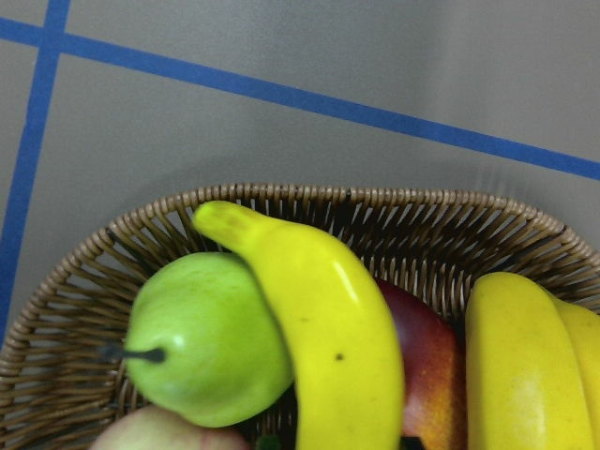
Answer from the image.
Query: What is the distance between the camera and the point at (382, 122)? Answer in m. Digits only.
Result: 0.233
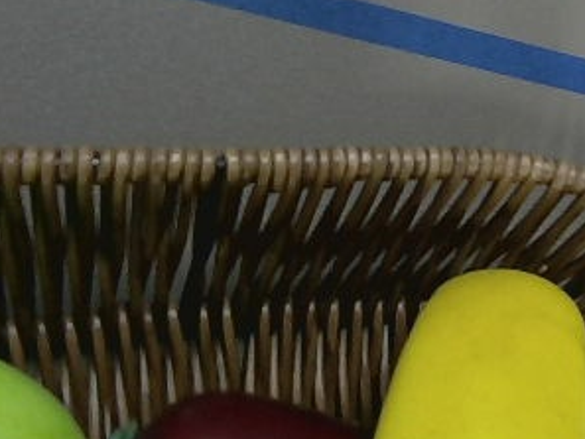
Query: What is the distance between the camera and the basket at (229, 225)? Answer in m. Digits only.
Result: 0.195
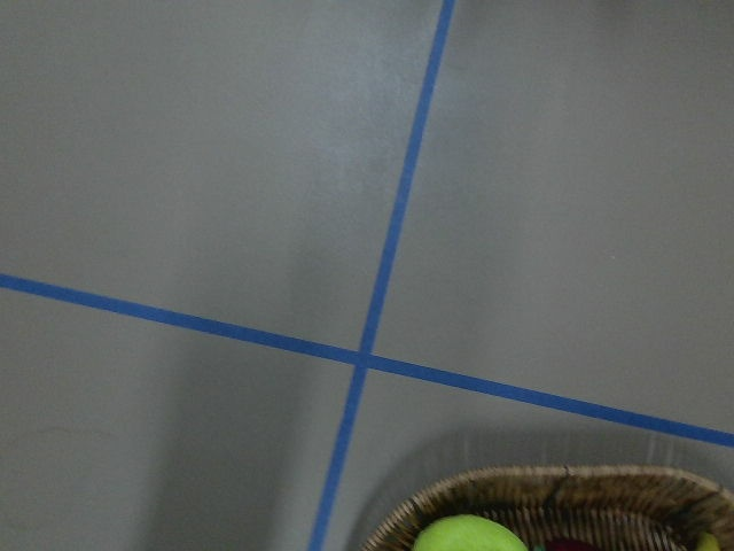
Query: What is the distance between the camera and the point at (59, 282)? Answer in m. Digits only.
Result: 0.360
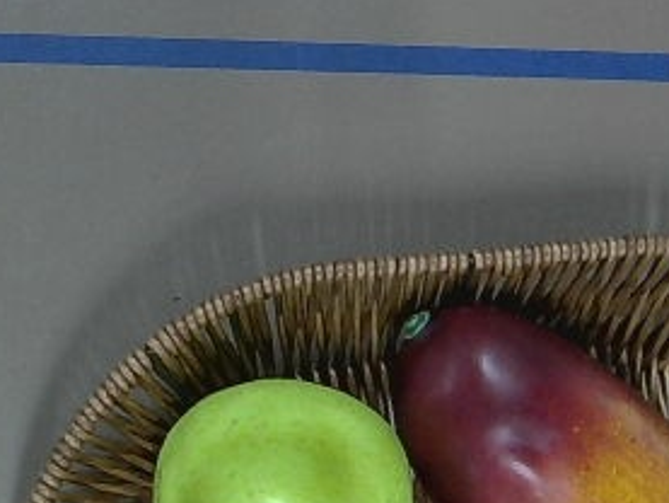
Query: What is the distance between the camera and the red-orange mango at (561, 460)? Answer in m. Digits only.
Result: 0.331
